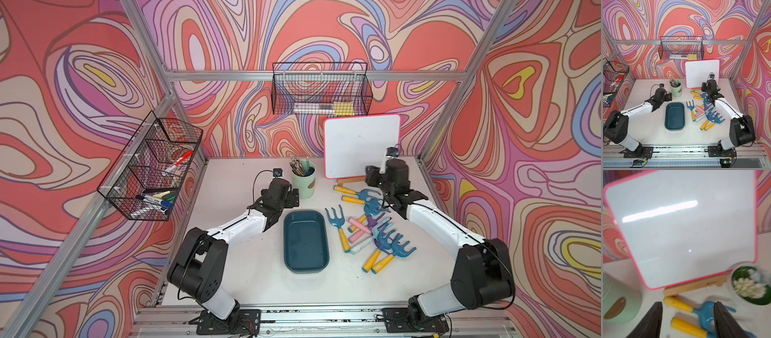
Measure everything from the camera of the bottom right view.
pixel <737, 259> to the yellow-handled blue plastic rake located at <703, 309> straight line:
0.166 meters
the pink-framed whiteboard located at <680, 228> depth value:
0.244 meters
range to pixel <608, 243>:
0.448 meters
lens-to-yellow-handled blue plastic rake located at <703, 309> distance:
0.264 meters
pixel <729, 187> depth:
0.216 meters
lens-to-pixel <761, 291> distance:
0.210 meters
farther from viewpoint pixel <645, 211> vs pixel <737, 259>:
pixel <737, 259>
